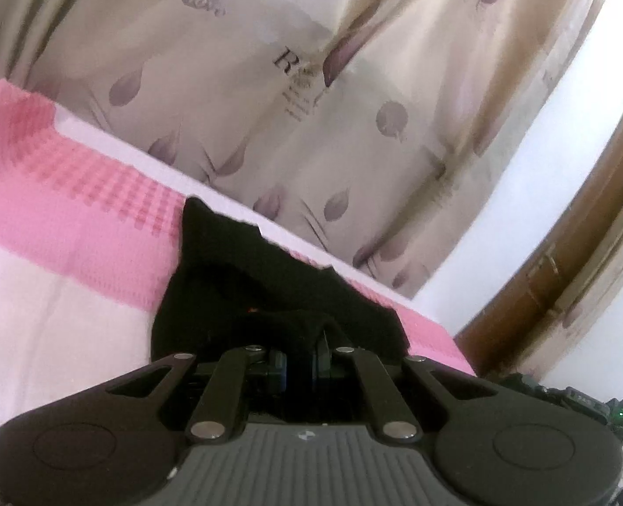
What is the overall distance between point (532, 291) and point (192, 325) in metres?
1.383

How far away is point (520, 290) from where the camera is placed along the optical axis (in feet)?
3.734

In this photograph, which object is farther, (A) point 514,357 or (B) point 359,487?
(A) point 514,357

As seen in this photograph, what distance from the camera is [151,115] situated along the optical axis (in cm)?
52.3

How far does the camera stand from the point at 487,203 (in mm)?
834

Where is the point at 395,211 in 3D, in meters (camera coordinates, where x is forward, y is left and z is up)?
(0.777, -0.204, 0.101)

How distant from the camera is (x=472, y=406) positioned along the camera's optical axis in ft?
0.206

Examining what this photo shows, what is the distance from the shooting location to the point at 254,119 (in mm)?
577

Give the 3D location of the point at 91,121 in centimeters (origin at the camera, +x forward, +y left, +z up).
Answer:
(48.6, 41.9, 25.5)

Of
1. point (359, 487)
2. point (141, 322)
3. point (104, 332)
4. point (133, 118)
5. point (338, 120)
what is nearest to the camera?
point (359, 487)

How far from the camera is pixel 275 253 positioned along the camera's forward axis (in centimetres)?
57.3

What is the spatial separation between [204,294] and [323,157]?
40.7 cm

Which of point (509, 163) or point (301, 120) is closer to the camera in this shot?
point (301, 120)

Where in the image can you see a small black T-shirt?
(239,267)

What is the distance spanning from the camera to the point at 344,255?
2.690ft

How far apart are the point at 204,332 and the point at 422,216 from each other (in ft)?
1.923

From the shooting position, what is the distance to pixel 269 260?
539 millimetres

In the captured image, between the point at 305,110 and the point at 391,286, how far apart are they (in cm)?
57.6
